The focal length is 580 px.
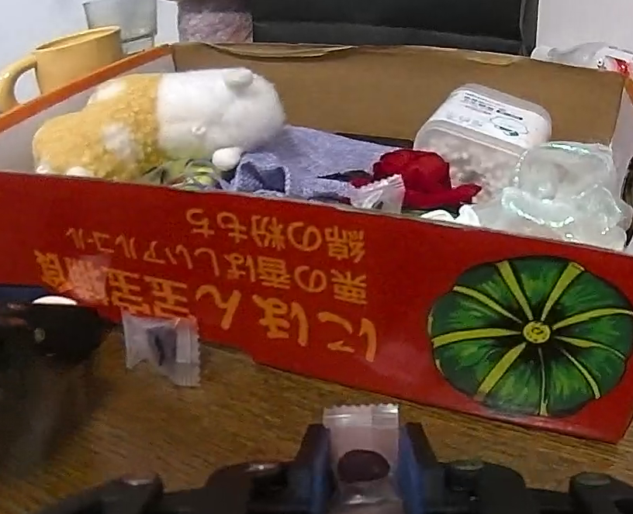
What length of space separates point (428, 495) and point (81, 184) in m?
0.159

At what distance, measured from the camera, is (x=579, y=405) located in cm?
15.7

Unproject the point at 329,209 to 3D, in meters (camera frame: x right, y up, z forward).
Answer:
(0.003, 0.013, 0.156)

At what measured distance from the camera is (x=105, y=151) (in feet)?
0.900

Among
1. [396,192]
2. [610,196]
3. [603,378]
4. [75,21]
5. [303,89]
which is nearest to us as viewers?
[603,378]

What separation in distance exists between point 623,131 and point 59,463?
0.316 metres

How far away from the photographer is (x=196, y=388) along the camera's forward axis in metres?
0.200

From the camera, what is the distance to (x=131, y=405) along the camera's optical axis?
19.4 cm

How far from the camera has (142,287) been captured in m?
0.209

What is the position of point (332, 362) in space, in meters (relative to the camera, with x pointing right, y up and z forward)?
(0.005, -0.035, 0.190)

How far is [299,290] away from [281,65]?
0.255 meters

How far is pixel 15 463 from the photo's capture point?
0.562 feet

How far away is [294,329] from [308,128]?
0.213 m

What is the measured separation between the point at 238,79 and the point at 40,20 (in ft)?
2.614

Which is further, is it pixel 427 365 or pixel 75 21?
pixel 75 21

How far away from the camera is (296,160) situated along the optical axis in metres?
0.330

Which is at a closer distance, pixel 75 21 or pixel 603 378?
pixel 603 378

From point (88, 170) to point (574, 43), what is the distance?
464 mm

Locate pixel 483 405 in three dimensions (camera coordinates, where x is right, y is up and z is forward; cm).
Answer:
(5.3, -4.7, 17.3)

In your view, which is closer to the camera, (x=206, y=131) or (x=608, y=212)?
(x=608, y=212)

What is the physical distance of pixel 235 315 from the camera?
19.6cm

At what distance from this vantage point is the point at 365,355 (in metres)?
0.181

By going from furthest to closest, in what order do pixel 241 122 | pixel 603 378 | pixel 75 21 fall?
1. pixel 75 21
2. pixel 241 122
3. pixel 603 378
